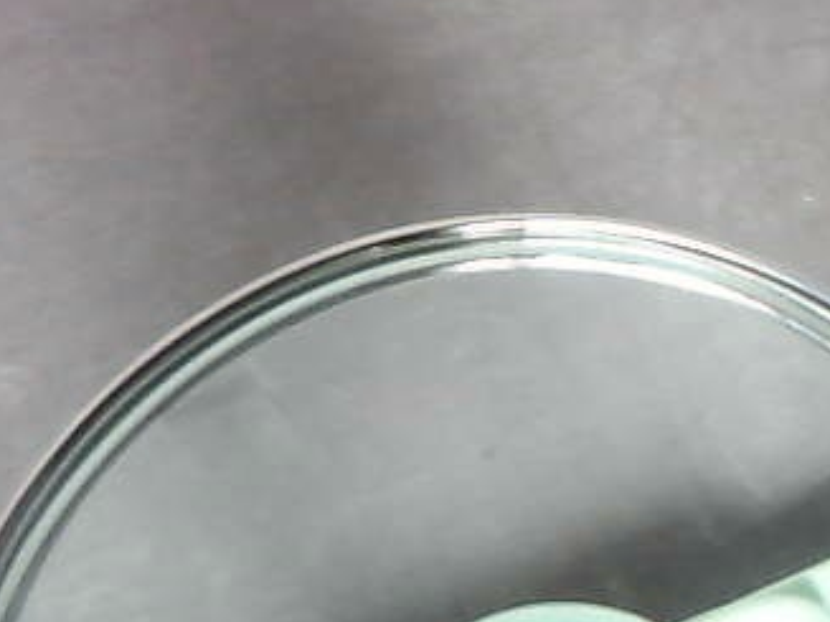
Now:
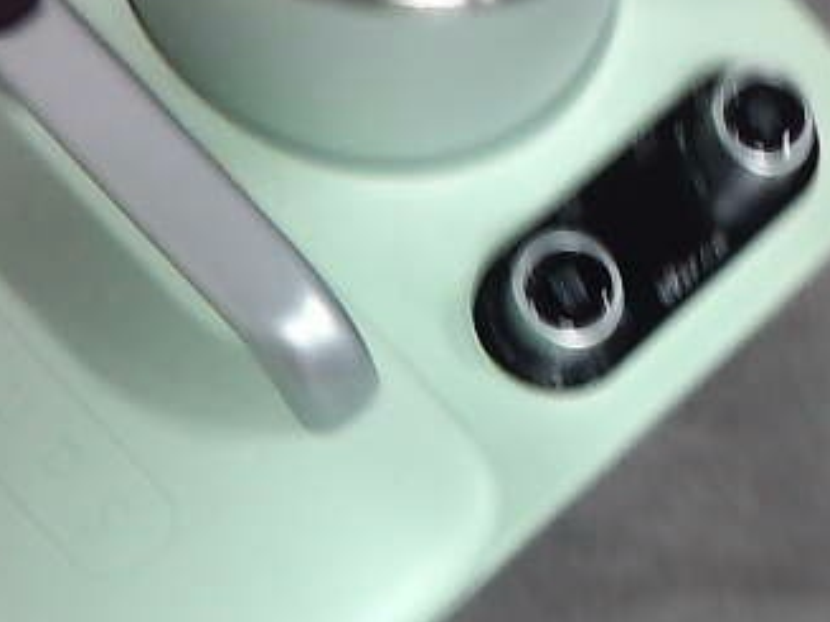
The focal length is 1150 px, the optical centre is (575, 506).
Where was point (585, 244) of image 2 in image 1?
out of view
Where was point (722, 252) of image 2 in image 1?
out of view
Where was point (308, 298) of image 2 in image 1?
out of view
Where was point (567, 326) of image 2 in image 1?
out of view
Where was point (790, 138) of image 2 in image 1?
out of view
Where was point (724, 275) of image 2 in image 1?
out of view
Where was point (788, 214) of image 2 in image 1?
out of view
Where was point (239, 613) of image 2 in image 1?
out of view
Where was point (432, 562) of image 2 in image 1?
out of view
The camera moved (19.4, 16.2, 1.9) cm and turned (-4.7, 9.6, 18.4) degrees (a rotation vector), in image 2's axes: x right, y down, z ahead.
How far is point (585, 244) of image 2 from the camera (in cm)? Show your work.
Match in image 1: out of view, so can't triangulate
Depth ≈ 33.4 cm
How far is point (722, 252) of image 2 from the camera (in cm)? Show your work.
Match in image 1: out of view, so can't triangulate
Depth ≈ 36.3 cm
